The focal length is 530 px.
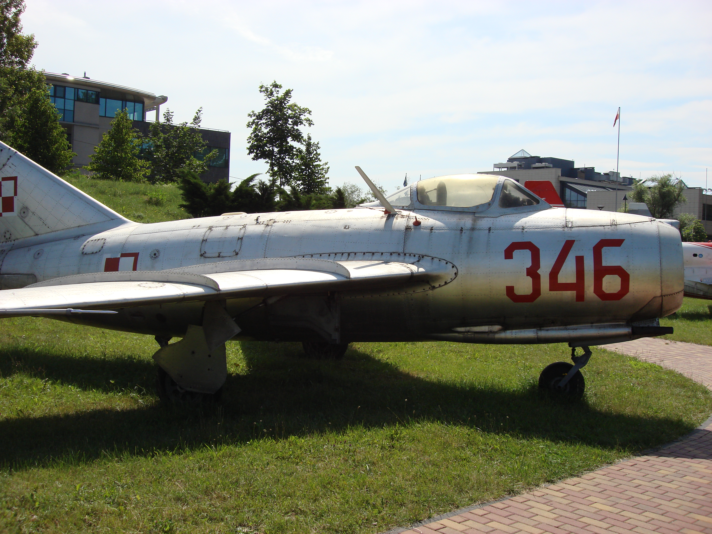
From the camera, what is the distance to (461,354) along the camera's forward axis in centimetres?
1086

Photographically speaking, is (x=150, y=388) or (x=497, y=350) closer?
(x=150, y=388)

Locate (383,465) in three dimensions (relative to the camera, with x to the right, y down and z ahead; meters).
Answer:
(0.25, 1.85, 4.93)

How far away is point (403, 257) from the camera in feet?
24.1

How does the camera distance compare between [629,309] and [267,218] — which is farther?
[267,218]

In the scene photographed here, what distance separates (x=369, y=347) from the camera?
456 inches

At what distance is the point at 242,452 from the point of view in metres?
5.23

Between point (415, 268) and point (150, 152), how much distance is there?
42.8 m

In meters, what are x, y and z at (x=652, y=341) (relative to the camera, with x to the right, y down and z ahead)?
(8.34, 2.10, 14.88)

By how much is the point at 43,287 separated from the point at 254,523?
13.6ft

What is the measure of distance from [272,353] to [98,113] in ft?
193

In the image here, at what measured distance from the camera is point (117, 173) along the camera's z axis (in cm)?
3891

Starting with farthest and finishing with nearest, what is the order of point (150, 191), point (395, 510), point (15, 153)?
point (150, 191) > point (15, 153) > point (395, 510)

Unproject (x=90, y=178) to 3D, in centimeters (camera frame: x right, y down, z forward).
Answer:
(-1574, -527, 3142)

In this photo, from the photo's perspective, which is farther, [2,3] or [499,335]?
[2,3]

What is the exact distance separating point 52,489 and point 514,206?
20.6 ft

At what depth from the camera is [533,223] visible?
7.15 meters

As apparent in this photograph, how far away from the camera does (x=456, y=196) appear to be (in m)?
7.71

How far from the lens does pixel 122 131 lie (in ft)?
129

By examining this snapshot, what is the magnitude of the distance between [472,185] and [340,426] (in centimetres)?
392

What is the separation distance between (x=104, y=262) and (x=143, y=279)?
281cm

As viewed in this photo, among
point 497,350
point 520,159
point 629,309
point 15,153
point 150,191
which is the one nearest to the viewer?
point 629,309

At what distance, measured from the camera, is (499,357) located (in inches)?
424
